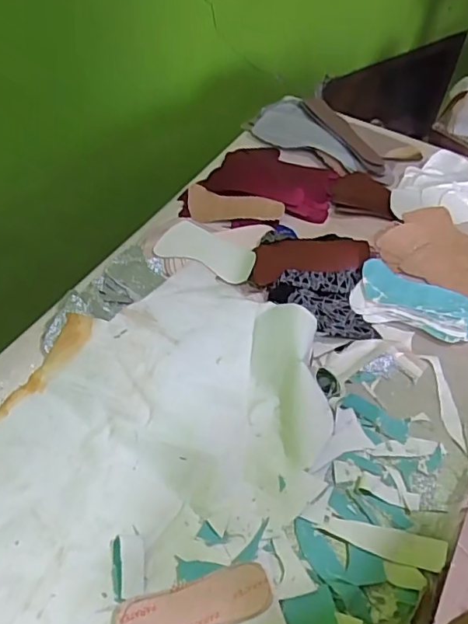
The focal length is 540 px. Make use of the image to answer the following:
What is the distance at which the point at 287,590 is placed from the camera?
549mm

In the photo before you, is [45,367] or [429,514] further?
[45,367]

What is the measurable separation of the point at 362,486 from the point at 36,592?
36.7 cm

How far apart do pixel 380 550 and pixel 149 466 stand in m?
0.272

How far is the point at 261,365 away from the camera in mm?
713

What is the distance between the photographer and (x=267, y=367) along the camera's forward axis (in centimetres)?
70.8

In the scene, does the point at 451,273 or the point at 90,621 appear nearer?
the point at 90,621

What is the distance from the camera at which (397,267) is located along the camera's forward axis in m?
0.867

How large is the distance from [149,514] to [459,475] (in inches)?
14.73

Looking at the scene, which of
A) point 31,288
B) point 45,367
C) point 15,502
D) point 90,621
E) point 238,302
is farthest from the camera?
point 31,288

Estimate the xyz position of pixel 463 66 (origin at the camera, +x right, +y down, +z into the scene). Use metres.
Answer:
(0.832, -0.890, 1.954)

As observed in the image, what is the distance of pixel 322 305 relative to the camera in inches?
31.15

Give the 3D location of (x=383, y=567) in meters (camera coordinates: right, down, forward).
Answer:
(0.160, 0.273, 0.572)

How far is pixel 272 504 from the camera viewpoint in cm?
60.6

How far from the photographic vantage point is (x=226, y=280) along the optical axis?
819 mm

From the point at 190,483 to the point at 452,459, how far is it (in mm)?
325

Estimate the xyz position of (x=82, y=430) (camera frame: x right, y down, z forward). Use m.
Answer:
(-0.184, 0.143, 0.647)

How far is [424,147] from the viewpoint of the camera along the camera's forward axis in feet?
3.425

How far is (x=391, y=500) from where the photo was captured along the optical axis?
62.2cm

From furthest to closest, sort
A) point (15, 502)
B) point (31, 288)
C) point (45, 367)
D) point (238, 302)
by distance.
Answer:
point (31, 288) → point (238, 302) → point (45, 367) → point (15, 502)

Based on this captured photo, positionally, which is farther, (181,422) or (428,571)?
(181,422)

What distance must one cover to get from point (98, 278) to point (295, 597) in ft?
1.620

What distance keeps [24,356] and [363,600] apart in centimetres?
51.5
